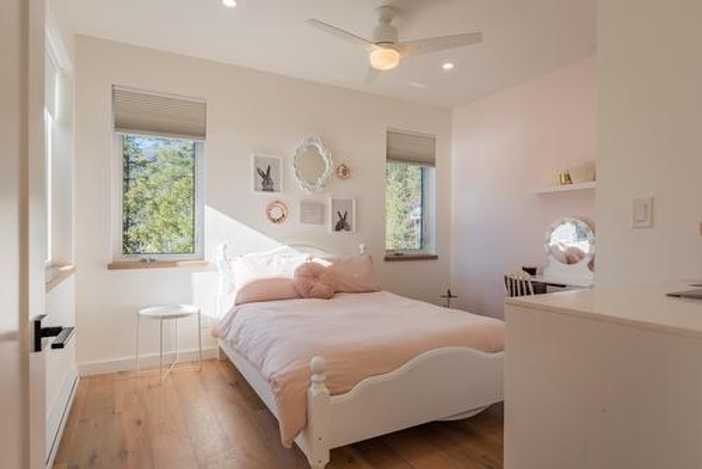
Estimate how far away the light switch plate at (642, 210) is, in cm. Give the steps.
Endpoints: (642, 197), (642, 228)
Physical span: about 11.3 cm
Apparent span = 228 - 197 = 31 px
Focal length: about 410 px
Depth = focal length * physical span / apparent span = 410 * 11.3 / 31 = 149.5 cm
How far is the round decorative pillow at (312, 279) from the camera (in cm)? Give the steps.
Endpoints: (294, 279), (334, 280)
Physical span: about 33.2 cm
Apparent span = sqrt((334 - 294)^2 + (280 - 279)^2) = 40 px
Depth = focal length * physical span / apparent span = 410 * 33.2 / 40 = 340.3 cm
